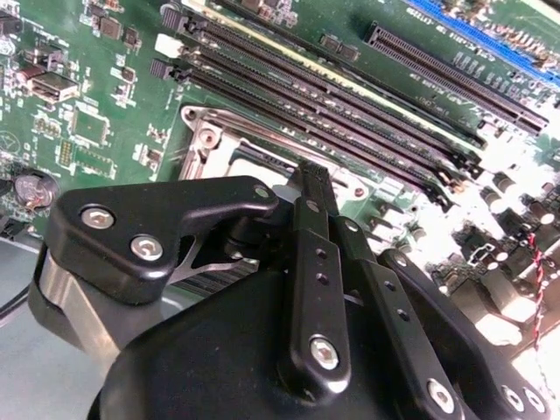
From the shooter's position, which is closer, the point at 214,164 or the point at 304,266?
the point at 304,266

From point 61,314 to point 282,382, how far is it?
0.051m

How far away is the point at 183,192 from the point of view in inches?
3.75

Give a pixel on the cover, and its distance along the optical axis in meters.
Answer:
(206, 131), 0.164 meters

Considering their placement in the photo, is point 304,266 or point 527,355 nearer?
point 304,266

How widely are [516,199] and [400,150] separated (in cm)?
7.2

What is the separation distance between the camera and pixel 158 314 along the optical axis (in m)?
0.072

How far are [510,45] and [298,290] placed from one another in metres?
0.137

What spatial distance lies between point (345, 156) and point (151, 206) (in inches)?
4.41

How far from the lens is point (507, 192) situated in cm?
17.0

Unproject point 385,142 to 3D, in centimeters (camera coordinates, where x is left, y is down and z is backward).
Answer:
(-5.1, -3.1, -16.4)

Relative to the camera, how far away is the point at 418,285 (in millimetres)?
110

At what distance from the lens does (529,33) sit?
0.103 meters

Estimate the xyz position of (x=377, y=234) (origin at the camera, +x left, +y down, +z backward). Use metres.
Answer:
(-0.054, 0.014, -0.189)

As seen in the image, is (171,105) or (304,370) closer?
(304,370)

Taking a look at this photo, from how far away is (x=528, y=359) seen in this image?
0.602ft

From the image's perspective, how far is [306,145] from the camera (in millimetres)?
173

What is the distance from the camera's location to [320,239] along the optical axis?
101 mm
